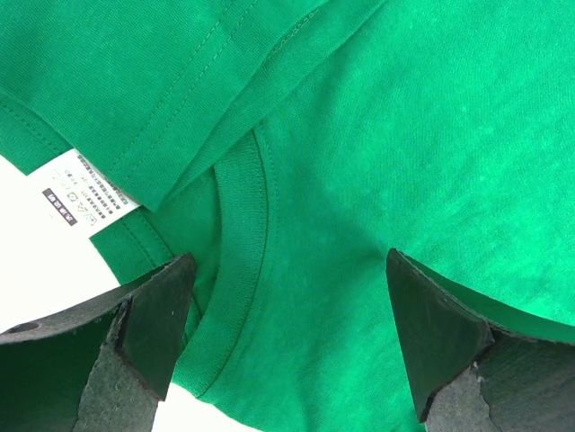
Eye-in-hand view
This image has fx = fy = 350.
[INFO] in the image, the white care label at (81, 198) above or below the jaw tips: above
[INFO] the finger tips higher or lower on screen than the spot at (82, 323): higher
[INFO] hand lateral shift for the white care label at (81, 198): 8.2 centimeters to the left
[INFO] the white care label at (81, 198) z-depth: 13.9 centimeters
